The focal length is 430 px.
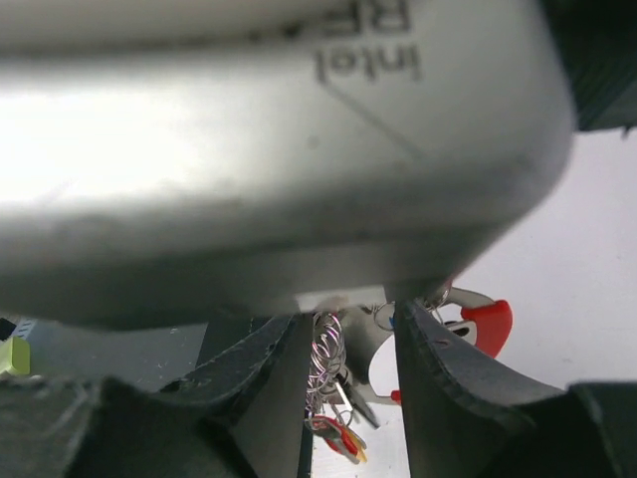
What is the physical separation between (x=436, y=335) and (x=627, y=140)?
50.8 cm

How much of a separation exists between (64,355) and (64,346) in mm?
18

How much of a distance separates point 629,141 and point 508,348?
0.973 ft

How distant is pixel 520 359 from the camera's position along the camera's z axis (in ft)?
1.156

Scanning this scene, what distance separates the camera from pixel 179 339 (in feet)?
1.774

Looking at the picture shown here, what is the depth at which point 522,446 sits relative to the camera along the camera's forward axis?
38mm

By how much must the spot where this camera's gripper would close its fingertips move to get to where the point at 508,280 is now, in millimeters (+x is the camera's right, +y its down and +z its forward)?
(175, 22, 259)

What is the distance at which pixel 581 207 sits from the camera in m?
0.427

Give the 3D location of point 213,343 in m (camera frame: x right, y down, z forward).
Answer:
(-0.121, 0.121, 0.513)

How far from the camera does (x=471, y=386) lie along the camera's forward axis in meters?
0.065

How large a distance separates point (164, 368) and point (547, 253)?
1.455 ft

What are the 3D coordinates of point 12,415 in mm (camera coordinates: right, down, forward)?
(-22, 13, 33)

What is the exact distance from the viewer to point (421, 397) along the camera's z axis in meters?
0.075

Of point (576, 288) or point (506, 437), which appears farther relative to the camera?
point (576, 288)

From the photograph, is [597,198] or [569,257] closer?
[569,257]

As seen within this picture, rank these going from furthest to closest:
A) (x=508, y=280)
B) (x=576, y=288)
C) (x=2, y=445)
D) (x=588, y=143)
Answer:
(x=588, y=143)
(x=508, y=280)
(x=576, y=288)
(x=2, y=445)

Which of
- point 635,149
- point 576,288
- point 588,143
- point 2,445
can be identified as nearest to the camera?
point 2,445

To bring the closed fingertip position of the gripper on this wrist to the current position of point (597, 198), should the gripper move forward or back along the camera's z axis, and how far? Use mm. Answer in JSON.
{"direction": "forward", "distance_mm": 278}

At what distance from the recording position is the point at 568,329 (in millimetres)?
352

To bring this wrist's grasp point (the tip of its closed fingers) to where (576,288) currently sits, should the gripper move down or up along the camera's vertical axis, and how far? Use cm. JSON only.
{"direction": "down", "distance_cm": 2.6}

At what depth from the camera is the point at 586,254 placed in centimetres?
39.1

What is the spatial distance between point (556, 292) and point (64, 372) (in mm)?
603

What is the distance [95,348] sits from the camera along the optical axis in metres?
0.596

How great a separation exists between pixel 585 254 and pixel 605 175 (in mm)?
113

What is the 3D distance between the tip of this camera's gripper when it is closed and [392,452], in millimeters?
258

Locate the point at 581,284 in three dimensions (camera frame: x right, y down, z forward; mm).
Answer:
(243, 42, 373)

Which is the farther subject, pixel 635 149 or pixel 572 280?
pixel 635 149
